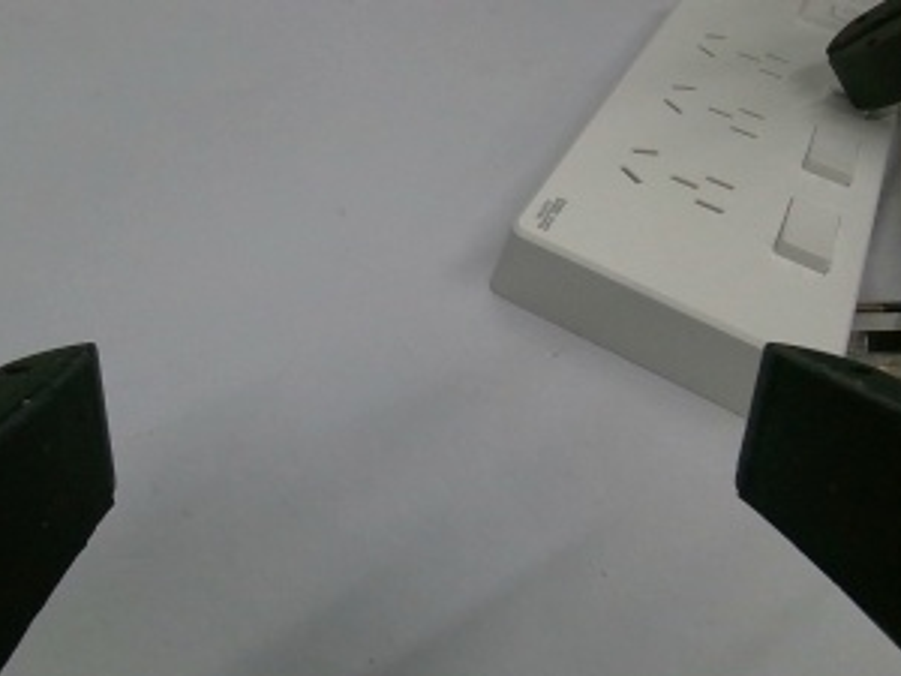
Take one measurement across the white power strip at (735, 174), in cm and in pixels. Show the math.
Physical size ~ 8.4 cm
Opposite edges: (604, 109), (867, 240)
Apparent size = sqrt((867 - 604)**2 + (240 - 109)**2) = 294 px
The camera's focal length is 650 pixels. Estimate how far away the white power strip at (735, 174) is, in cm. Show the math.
Depth = focal length * physical size / apparent size = 650 * 8.4 / 294 = 18.6 cm
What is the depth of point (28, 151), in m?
0.21
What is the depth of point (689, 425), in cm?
16.8
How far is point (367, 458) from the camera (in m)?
0.16
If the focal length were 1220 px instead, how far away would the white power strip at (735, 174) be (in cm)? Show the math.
Depth = focal length * physical size / apparent size = 1220 * 8.4 / 294 = 34.9 cm
